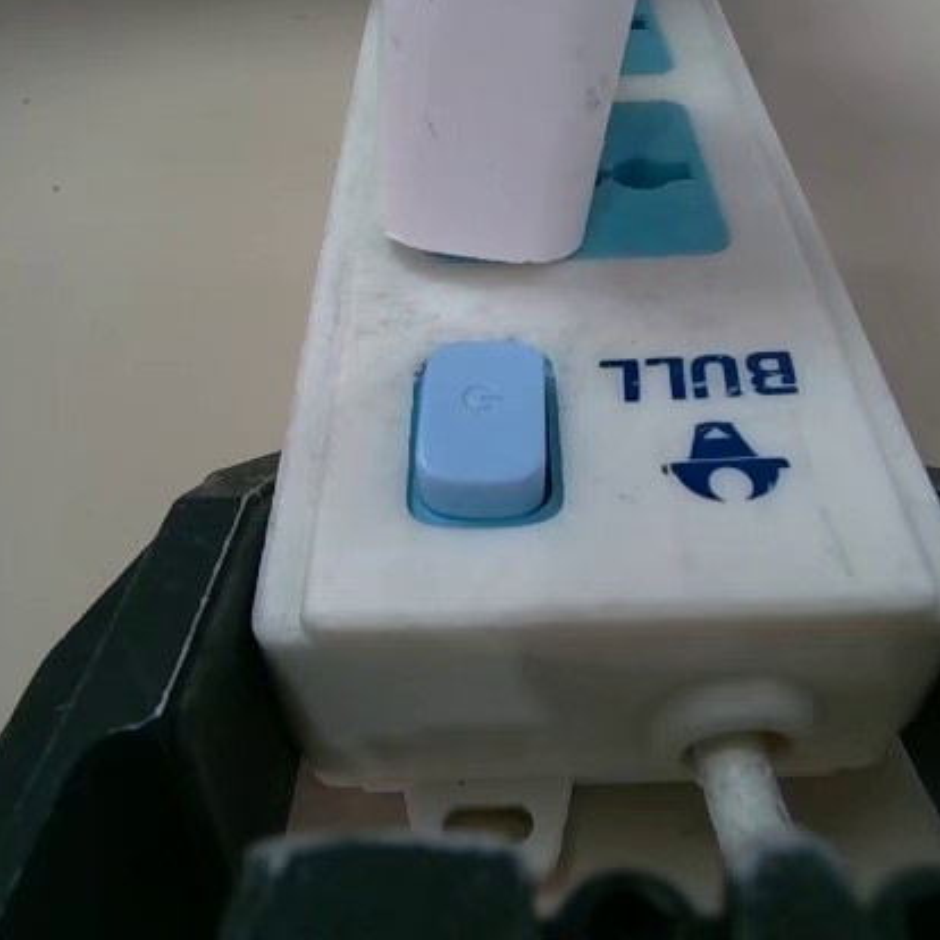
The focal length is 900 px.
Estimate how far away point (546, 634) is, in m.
0.07
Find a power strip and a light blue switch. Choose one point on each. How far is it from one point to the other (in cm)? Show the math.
Power strip: pixel (732, 564), depth ≈ 6.8 cm
Light blue switch: pixel (484, 389), depth ≈ 7.6 cm
Gap in the image plane ≈ 2.3 cm
Depth gap = 7.6 − 6.8 = 0.8 cm
Total distance = √(gap in the image plane² + depth gap²) = √(2.3² + 0.8²) = 2.4 cm
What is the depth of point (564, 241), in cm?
9.2
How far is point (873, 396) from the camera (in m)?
0.08
